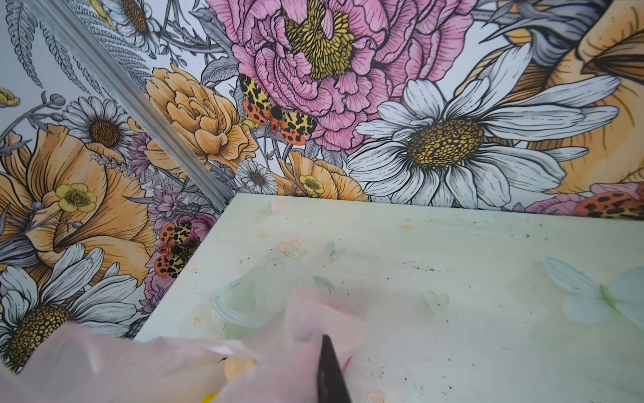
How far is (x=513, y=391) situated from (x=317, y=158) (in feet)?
1.404

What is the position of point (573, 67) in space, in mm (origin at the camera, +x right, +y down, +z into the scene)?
(265, -131, 260)

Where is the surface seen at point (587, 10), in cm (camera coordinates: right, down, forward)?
(24.4, -16.4, 23.0)

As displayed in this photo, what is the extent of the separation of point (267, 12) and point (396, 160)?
283 mm

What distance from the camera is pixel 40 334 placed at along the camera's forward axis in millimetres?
433

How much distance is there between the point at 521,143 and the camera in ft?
1.081

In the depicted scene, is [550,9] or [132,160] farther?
[132,160]

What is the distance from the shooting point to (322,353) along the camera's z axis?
0.260 ft

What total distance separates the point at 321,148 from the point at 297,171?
100 millimetres

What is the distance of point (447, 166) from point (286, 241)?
34.7 centimetres

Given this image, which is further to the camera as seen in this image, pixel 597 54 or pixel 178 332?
pixel 178 332

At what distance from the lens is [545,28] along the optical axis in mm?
247

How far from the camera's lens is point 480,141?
0.348m

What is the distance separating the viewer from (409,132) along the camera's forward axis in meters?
0.377

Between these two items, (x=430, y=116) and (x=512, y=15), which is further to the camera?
(x=430, y=116)

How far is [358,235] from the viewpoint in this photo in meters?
0.476

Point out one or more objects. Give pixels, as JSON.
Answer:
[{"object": "pale yellow fruit", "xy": [239, 366]}]

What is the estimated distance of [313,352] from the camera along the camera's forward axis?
0.080 metres
